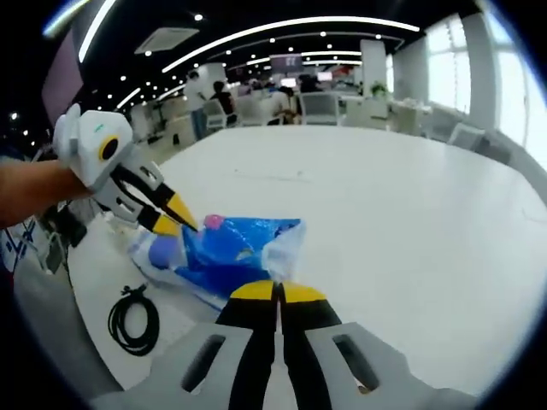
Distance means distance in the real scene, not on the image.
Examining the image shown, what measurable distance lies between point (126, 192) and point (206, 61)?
230.55 inches

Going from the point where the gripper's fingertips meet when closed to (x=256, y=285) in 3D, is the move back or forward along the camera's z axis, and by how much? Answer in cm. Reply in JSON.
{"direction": "back", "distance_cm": 2.8}

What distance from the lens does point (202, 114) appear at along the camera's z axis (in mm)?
3038

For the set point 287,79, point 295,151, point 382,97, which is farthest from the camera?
point 287,79

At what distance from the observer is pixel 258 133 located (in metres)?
0.902

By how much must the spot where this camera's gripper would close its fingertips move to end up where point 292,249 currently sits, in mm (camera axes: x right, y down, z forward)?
(1, -17, 16)

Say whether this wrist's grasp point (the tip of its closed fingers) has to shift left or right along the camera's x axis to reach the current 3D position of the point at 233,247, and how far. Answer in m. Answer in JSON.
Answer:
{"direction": "left", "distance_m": 0.050}

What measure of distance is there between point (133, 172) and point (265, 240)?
0.163 meters

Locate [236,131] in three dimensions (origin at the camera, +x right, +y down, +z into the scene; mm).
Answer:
(-251, -439, 1043)

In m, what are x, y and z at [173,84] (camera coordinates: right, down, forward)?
(-3.081, -3.504, 3.939)

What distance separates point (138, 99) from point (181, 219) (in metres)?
5.995

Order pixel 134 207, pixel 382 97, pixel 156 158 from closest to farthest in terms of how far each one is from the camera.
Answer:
1. pixel 134 207
2. pixel 382 97
3. pixel 156 158

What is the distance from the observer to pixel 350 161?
50.7cm

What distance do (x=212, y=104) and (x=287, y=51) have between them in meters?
3.546

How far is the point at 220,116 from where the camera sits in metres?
2.628

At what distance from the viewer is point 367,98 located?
2302 millimetres

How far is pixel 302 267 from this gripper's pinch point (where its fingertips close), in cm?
12.6

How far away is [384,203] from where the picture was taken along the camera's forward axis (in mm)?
330

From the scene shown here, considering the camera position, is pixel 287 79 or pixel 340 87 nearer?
pixel 287 79

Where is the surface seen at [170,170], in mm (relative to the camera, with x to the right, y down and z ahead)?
(-447, -133, 662)

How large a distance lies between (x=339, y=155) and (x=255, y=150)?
31.1 cm

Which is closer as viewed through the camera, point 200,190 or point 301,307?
point 301,307

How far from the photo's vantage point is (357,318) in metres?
0.168

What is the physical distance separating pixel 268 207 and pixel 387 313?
28.8 cm

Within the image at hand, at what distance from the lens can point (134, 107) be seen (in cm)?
339.8

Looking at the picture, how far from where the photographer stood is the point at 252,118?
2434 millimetres
